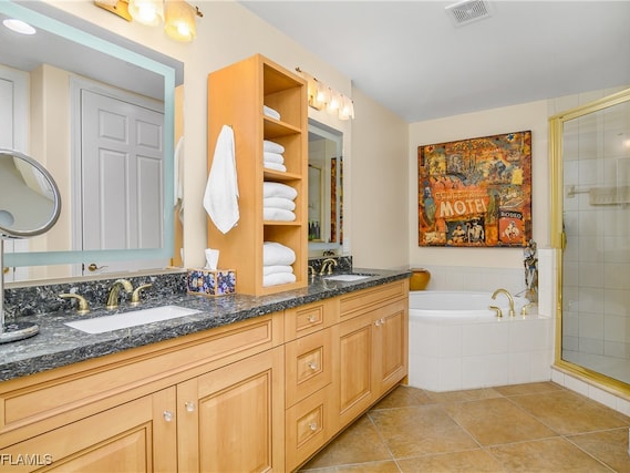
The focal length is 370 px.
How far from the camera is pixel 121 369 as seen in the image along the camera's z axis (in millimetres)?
1037

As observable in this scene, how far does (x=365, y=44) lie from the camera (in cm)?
249

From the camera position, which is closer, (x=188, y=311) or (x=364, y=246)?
(x=188, y=311)

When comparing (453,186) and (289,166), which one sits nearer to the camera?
(289,166)

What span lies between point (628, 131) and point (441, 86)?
4.64 feet

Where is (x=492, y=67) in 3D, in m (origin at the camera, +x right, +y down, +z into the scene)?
(1.36, -1.30, 2.78)

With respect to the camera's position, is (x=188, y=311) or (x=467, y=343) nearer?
(x=188, y=311)

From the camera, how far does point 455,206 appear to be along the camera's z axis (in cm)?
391

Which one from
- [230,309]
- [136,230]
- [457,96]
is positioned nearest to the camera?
[230,309]

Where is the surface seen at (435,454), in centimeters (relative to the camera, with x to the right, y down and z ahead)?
(63, 114, 190)

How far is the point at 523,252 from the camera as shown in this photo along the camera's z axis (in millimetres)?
3591

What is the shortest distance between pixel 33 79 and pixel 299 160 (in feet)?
3.86

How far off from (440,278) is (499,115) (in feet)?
5.92

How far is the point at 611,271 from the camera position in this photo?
280 centimetres

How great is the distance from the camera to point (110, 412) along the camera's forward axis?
3.33 feet

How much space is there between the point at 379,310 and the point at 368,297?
186mm

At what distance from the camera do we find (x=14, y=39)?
1309mm

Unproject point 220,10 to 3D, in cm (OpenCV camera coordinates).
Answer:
(-50, -121, 200)

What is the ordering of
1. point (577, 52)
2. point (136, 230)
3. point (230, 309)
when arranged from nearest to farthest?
point (230, 309), point (136, 230), point (577, 52)

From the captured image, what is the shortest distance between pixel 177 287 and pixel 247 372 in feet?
1.93

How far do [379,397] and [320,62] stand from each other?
236 centimetres

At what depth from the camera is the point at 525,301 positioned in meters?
3.37

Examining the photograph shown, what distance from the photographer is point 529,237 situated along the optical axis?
11.6 ft
